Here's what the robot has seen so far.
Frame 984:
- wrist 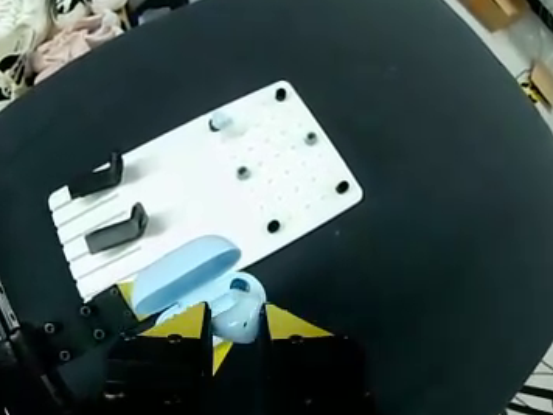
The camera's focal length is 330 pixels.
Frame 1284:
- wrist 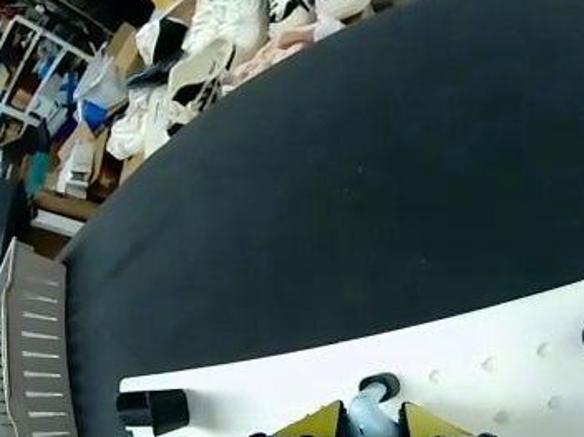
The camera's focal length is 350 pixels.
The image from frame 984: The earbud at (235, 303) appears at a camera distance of 11.4 cm.
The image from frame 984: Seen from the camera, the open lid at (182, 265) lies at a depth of 11.7 cm.
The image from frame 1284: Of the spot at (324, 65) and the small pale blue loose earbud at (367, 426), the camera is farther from the spot at (324, 65).
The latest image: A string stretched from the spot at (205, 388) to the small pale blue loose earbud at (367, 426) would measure 11.3 cm.
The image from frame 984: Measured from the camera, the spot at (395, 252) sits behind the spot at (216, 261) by 20.7 cm.
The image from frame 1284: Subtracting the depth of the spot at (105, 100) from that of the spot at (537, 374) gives -152.9 cm.
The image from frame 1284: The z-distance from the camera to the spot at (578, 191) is 10.1 cm.
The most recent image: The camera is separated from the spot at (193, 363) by 18.6 cm.
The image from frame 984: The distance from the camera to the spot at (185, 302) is 11.6 cm.
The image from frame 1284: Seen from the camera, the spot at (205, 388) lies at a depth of 16.5 cm.
